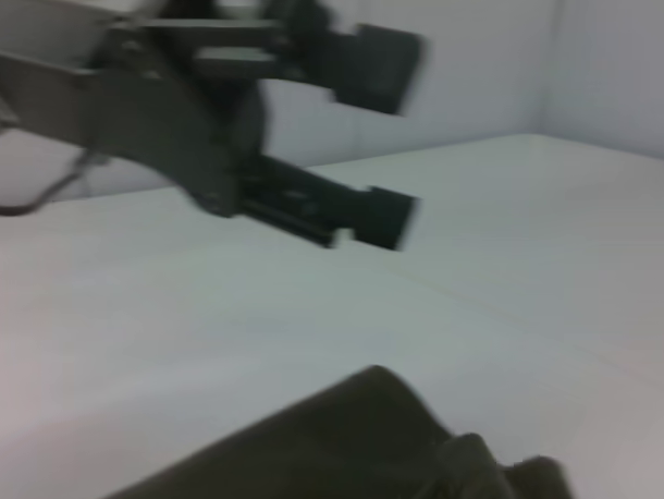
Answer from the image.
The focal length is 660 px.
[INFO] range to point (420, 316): 18.9 in
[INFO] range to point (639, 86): 38.7 in
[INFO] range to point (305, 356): 16.5 in
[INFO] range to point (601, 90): 40.8 in
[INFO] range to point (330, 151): 36.7 in
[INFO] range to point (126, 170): 30.4 in
